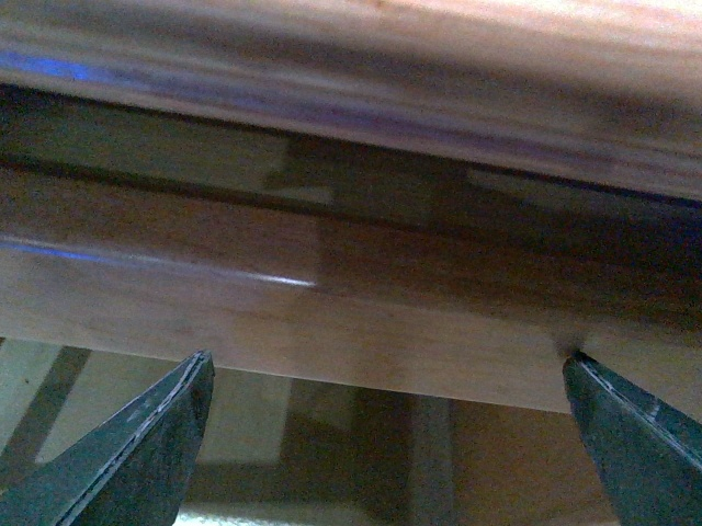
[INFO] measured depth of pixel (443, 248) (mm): 93
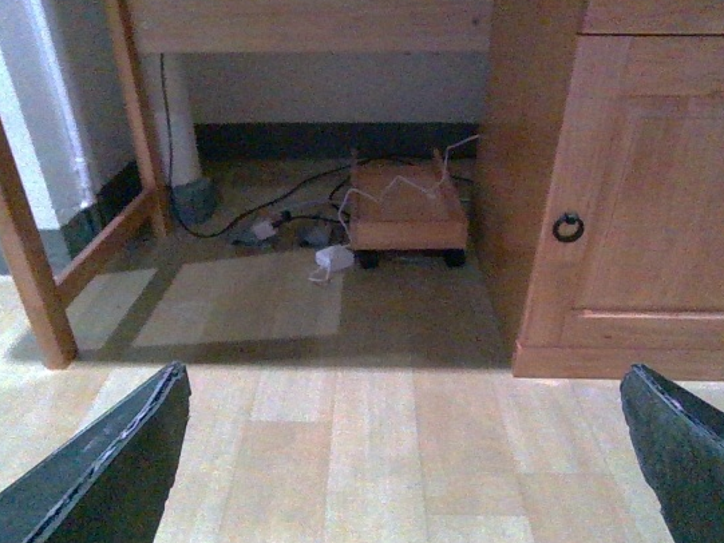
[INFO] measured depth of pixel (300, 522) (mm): 671
